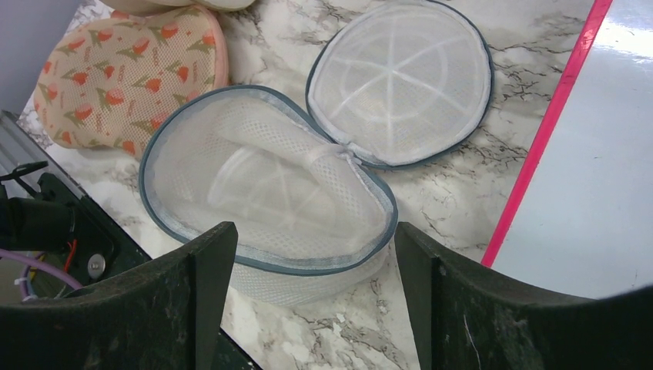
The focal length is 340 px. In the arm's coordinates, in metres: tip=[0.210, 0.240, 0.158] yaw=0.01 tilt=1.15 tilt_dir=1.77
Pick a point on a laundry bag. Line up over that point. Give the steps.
Laundry bag: at (269, 200)
Going straight down, the gripper lands at: (359, 240)
Gap right in the picture: about -0.082 m
Gap up in the picture: about 0.036 m
Picture right, in the arm's axes = (cos(yaw), sin(yaw)) = (cos(0.01), sin(0.01)) = (1.000, 0.010)
Picture up, in the arm's axes = (-sin(yaw), cos(yaw)) = (-0.010, 1.000)
Move = gap right * picture right + gap up * picture up = -0.082 * (1.000, 0.010) + 0.036 * (-0.010, 1.000) = (-0.082, 0.035) m
Target = tip + move = (0.210, 0.240) + (-0.082, 0.035) = (0.128, 0.275) m
Distance to move = sqrt((-0.082)^2 + 0.035^2) = 0.089 m
Already lined up (within 0.02 m)? 0.089 >= 0.02, so no
